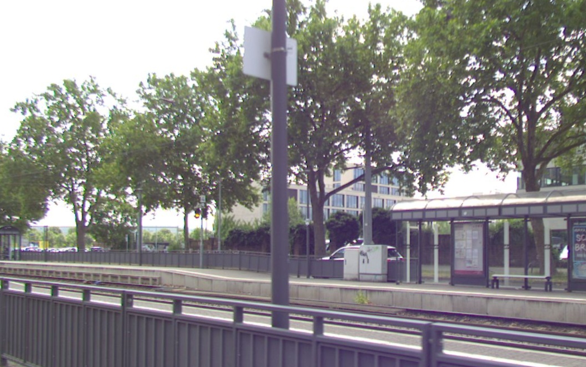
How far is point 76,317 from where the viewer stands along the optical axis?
1129 cm

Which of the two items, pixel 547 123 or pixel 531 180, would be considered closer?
pixel 531 180

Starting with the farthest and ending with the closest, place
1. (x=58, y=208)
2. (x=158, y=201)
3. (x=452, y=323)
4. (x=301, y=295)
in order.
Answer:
(x=58, y=208) > (x=158, y=201) > (x=301, y=295) > (x=452, y=323)

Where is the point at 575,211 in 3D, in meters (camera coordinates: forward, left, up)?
(14.33, -7.64, -0.73)

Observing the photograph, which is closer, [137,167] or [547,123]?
[547,123]

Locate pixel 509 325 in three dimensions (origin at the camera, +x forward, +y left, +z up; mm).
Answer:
(11971, -4900, -3106)

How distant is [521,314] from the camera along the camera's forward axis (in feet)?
41.5

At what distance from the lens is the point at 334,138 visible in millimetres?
32823

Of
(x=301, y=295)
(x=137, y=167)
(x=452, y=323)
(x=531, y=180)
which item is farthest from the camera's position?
(x=137, y=167)

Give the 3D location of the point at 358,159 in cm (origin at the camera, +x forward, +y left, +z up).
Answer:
(3761, -443, 158)

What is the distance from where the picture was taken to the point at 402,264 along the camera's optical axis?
2291cm

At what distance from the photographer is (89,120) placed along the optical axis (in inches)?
2413

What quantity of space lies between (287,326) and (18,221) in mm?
80173

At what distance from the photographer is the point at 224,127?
36369 mm

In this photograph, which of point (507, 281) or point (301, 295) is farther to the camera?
point (301, 295)

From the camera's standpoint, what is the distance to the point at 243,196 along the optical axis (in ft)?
158

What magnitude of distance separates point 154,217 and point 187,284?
29.9 metres

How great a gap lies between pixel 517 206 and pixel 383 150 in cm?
2101

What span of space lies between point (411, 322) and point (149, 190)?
35903mm

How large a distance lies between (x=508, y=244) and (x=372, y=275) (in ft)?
18.4

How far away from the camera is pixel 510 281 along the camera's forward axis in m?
16.8

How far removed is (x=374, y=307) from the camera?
1595 cm

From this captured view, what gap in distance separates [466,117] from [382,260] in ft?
22.6
